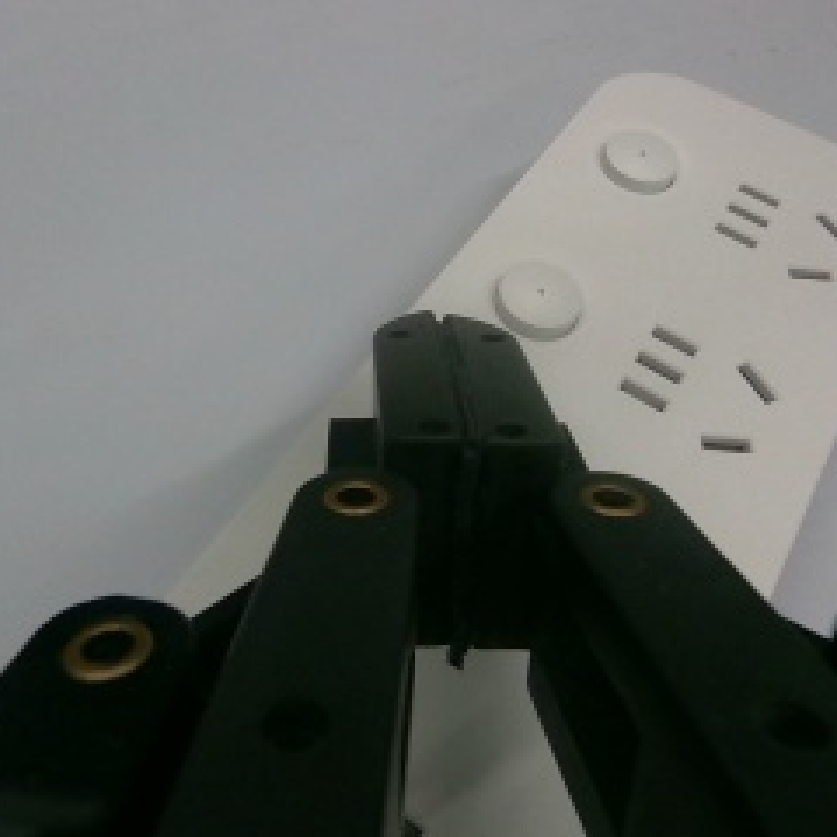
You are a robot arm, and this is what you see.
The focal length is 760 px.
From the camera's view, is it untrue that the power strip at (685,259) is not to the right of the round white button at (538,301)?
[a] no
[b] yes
[b] yes
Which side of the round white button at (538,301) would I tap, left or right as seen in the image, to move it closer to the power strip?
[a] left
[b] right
[a] left
